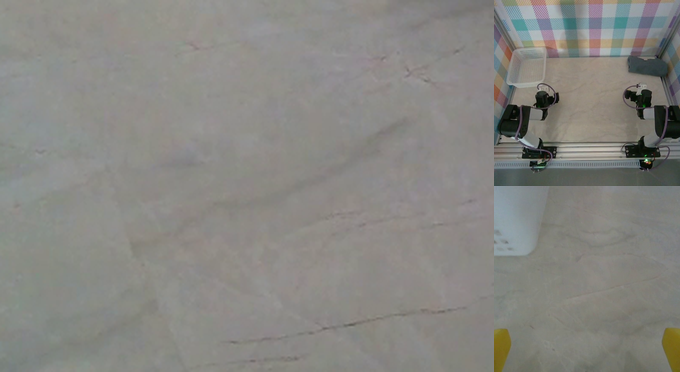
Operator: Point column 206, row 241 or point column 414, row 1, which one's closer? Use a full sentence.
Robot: Depth-wise, of point column 414, row 1 and point column 206, row 241, the nearer is point column 206, row 241.
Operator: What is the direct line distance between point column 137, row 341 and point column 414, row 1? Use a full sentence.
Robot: distance from point column 137, row 341 to point column 414, row 1 is roughly 15.9 cm
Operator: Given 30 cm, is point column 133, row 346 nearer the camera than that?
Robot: Yes.
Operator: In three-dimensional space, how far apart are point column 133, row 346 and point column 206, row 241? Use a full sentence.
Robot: Between point column 133, row 346 and point column 206, row 241, the distance is 3.6 cm.
